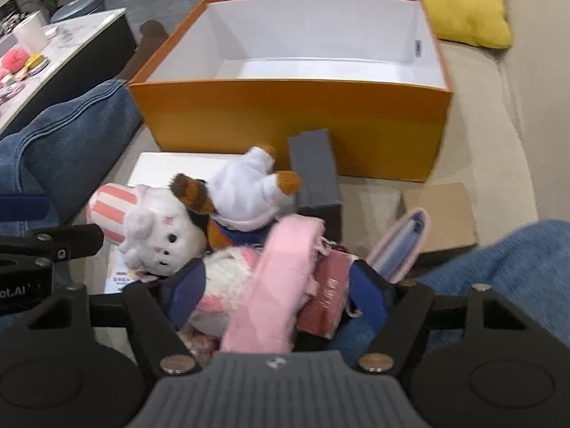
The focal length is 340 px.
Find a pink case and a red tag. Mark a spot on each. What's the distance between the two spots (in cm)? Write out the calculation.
Pink case: at (401, 243), depth ≈ 17.5 cm
Red tag: at (329, 297), depth ≈ 18.5 cm
Offset in the image plane ≈ 5.0 cm
Depth offset = 18.5 - 17.5 = 1.0 cm
Straight-line distance = sqrt(offset in the image plane^2 + depth offset^2) = sqrt(5.0^2 + 1.0^2) = 5.1 cm
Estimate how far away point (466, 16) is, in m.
0.45
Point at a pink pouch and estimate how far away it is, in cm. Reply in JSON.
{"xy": [279, 288], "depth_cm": 17.0}
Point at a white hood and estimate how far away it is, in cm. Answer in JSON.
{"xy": [252, 193], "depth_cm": 19.3}
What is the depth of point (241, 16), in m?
0.44
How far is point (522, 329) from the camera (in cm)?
6.0
